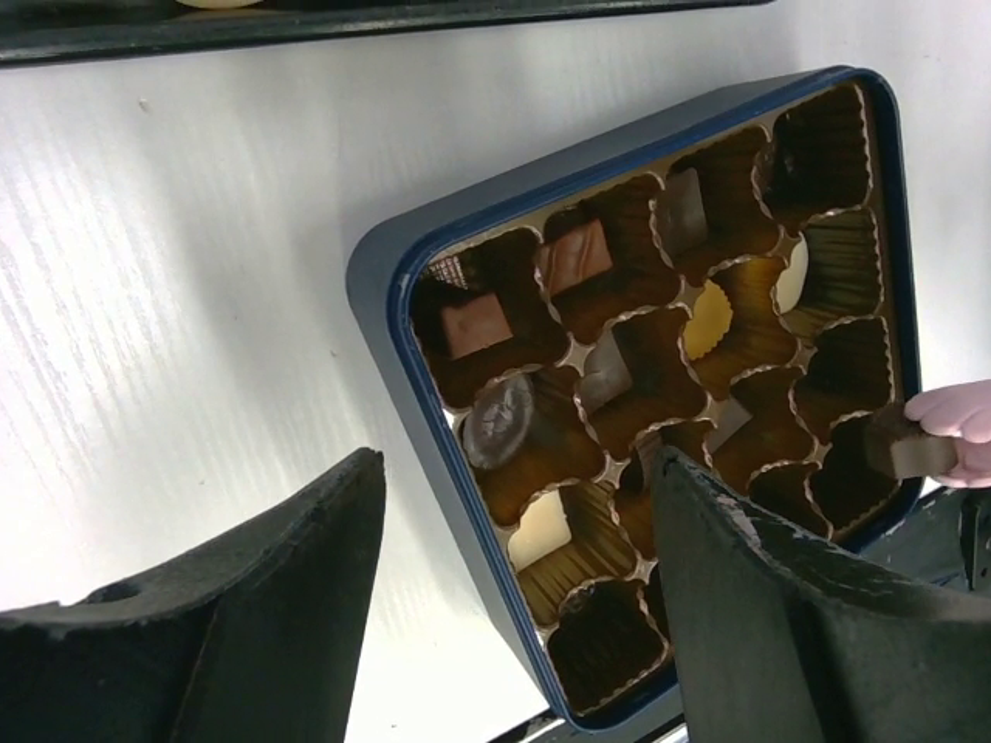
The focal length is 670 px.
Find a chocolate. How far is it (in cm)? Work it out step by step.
Pixel: (575, 256)
Edges: (563, 235), (585, 280)
Apparent size = sqrt((585 - 563)^2 + (280 - 235)^2) = 50 px
Physical size: about 1.7 cm
Depth = focal length * physical size / apparent size = 670 * 1.7 / 50 = 22.8 cm
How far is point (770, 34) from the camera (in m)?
0.26
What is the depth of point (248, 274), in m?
0.20
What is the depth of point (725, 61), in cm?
25.5
